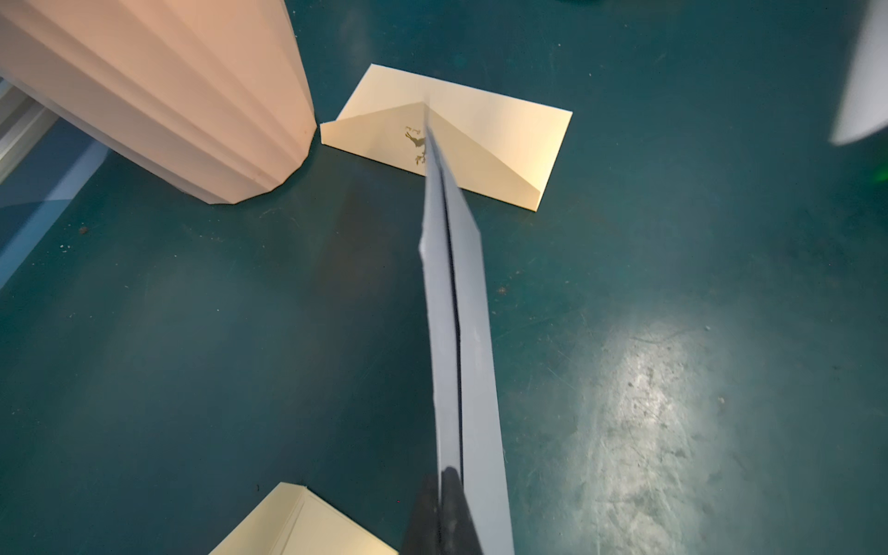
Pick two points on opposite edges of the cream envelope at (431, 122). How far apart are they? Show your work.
True span: about 20.9 cm
Opposite edges: (350, 97), (554, 162)
Span in pixels = sqrt((554 - 350)^2 + (162 - 97)^2) = 214 px
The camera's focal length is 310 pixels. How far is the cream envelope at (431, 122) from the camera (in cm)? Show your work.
Distance from the camera = focal length * true span / span in pixels = 310 * 20.9 / 214 = 30.3 cm
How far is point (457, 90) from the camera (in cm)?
30.8
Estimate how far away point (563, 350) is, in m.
0.224
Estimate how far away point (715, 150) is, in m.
0.271
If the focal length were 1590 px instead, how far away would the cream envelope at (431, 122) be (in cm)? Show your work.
Distance from the camera = focal length * true span / span in pixels = 1590 * 20.9 / 214 = 155.3 cm
